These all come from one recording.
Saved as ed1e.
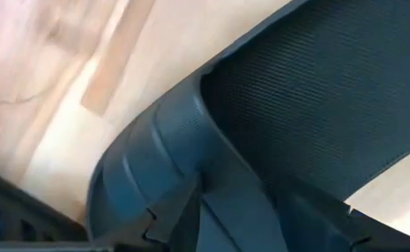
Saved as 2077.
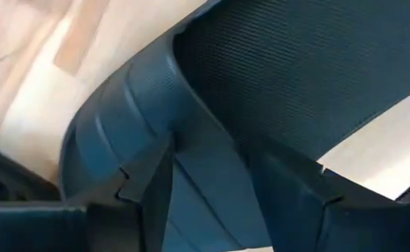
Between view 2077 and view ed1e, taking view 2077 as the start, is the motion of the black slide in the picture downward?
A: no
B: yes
B: yes
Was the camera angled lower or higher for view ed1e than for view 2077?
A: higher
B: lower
A: higher
